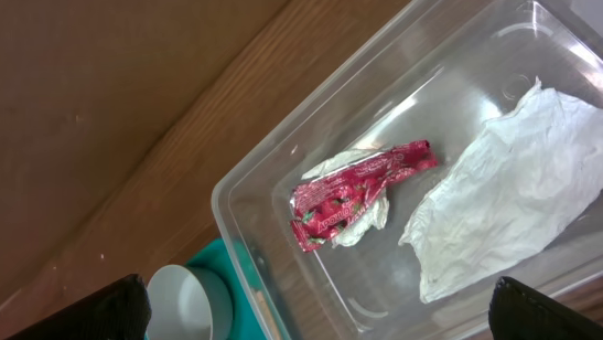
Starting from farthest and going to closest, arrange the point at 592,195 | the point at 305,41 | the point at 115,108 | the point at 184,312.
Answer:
the point at 184,312 → the point at 115,108 → the point at 305,41 → the point at 592,195

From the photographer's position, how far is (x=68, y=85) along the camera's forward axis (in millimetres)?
384

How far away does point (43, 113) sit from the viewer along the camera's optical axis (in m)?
0.399

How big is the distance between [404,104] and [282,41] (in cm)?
17.1

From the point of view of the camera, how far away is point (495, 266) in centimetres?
25.6

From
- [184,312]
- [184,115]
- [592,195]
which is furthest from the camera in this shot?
[184,115]

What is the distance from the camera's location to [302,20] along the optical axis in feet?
1.320

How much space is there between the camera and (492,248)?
0.260 metres

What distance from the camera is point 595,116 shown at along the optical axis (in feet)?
0.780

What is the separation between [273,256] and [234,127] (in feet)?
0.547

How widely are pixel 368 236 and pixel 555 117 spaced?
182 mm

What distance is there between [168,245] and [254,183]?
0.814 feet

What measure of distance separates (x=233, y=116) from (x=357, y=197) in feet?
0.718

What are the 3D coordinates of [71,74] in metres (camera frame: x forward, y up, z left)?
(0.373, 0.098, 0.236)

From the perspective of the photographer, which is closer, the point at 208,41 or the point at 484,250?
the point at 484,250

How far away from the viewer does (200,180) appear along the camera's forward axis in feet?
1.584

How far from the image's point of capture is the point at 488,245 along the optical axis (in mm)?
263

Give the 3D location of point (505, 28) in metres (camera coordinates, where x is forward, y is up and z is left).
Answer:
(0.283, 0.116, -0.168)

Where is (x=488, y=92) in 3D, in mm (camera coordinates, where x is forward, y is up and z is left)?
(288, 65, -156)

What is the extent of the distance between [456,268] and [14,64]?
426 millimetres

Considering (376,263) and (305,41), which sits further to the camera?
(305,41)

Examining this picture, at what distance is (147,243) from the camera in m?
0.540

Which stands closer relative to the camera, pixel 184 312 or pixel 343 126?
pixel 343 126
